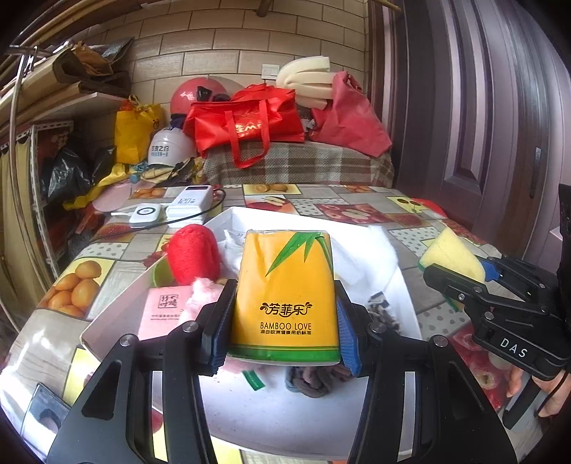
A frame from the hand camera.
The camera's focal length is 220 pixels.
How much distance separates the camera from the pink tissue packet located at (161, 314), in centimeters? About 15.4 centimeters
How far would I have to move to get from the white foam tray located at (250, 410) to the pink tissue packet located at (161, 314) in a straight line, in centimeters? About 10.4 centimeters
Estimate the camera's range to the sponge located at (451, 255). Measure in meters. About 0.127 meters
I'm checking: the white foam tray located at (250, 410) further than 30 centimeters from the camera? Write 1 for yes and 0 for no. 0
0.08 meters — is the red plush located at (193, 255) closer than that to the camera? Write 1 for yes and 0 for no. 0
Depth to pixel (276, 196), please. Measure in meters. About 0.555 meters
